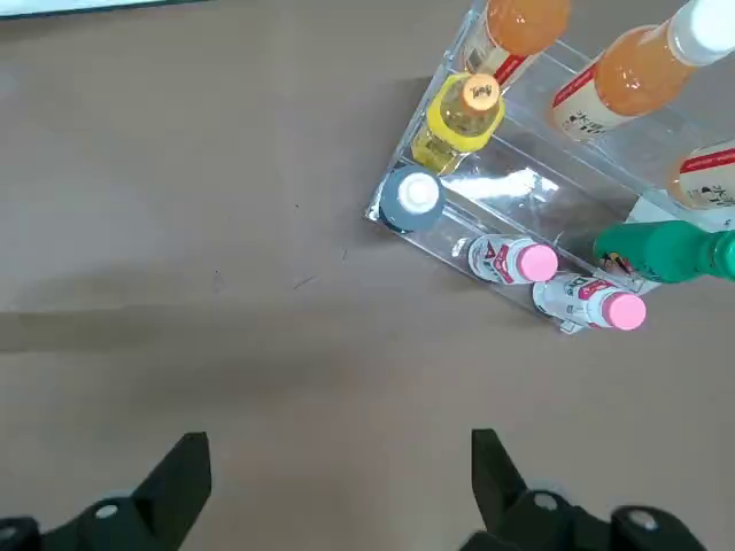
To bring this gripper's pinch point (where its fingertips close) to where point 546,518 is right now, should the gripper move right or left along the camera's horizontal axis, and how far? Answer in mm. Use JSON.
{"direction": "right", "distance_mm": 45}

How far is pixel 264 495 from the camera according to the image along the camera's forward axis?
68.3cm

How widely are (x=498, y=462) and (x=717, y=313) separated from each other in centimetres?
73.4

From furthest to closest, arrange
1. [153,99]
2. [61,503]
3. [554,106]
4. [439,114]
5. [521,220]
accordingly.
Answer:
[61,503] → [153,99] → [521,220] → [554,106] → [439,114]

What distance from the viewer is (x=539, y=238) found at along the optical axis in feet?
1.91

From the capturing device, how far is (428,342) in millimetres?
667

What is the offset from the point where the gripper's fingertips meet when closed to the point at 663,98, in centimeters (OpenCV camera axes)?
(22.5, -18.7, 16.9)

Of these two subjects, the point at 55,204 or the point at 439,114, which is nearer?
the point at 439,114

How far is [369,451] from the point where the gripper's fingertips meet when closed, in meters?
0.56

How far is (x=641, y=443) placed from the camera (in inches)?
26.73

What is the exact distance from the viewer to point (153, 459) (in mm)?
678

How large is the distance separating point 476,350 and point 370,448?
22.0 cm

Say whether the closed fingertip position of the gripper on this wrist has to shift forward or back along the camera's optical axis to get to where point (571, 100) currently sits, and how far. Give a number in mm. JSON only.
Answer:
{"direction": "forward", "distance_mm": 239}

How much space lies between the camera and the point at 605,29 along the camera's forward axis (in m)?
0.62

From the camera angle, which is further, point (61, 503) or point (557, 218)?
point (61, 503)

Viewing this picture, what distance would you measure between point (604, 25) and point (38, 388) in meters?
0.99

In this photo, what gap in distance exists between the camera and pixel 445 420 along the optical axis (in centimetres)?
67.6

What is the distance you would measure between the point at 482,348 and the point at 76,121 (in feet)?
2.24

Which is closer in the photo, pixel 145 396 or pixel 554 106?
pixel 554 106

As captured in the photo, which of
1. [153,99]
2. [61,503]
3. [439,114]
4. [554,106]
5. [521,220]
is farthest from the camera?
[61,503]

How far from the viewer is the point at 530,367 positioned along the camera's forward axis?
670mm

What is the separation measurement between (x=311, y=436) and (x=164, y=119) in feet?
1.70

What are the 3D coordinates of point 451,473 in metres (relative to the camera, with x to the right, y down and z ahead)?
(0.128, 0.302, 0.682)

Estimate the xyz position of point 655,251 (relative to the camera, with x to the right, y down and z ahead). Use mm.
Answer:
(287, -26, 442)

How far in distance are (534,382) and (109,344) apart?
644 mm

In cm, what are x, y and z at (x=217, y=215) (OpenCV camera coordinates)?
(-22.2, -9.1, 65.1)

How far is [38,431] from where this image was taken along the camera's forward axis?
2.211 ft
